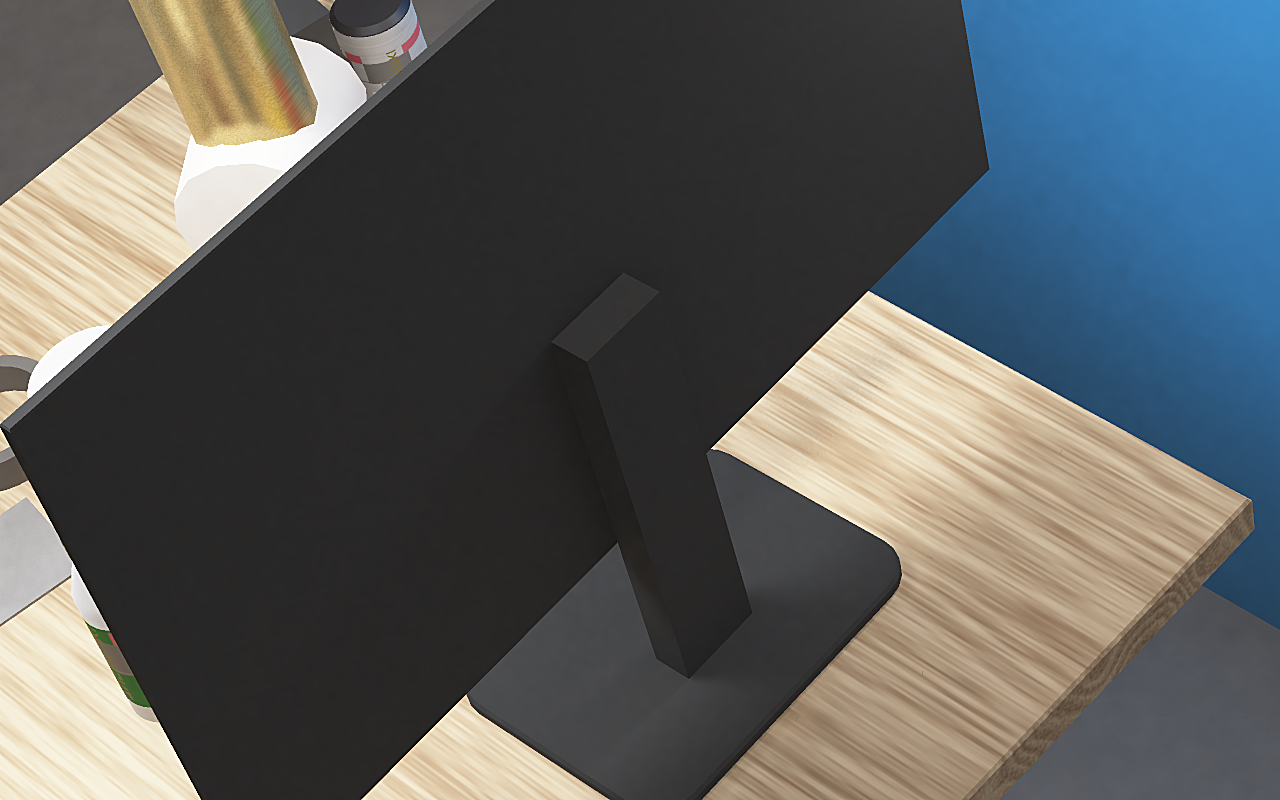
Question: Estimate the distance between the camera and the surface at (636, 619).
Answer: 1.82 m

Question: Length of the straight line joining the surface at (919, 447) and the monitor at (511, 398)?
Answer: 0.36 m

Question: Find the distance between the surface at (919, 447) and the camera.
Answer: 1.87 m

